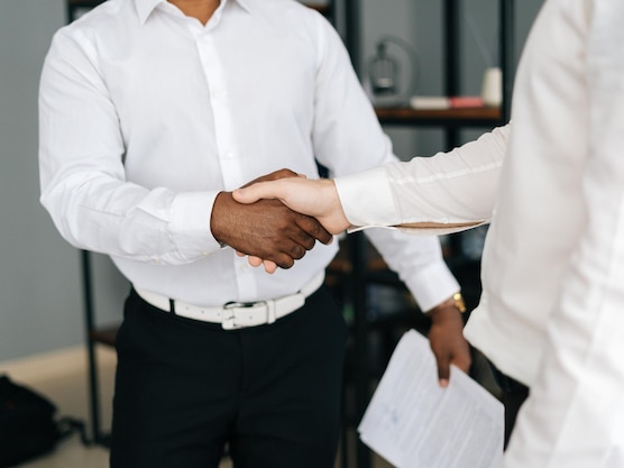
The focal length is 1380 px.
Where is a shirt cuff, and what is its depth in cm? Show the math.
Location: (193, 223)
Opposite edges: (192, 192), (194, 257)
Size in pixels = √((194 − 192)² + (257 − 192)²) = 65 px
Actual size ≈ 10.8 cm
Distance = focal length × actual size ÷ size in pixels = 1380 × 10.8 ÷ 65 = 229.3 cm
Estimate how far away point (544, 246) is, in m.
1.776
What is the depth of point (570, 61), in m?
1.721
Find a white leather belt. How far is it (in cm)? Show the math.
Location: (236, 308)
Opposite edges: (146, 301), (319, 287)
Size in pixels = √((319 − 146)² + (301 − 287)²) = 174 px
Actual size ≈ 31.5 cm
Distance = focal length × actual size ÷ size in pixels = 1380 × 31.5 ÷ 174 = 249.8 cm
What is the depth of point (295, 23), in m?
2.659
